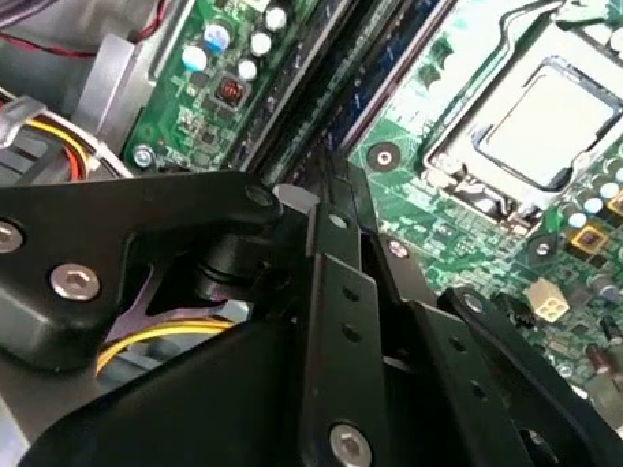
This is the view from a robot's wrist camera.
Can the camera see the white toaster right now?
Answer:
no
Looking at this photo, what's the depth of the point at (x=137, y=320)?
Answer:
10.0 centimeters
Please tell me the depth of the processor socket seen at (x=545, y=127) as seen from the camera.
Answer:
18.0 centimeters
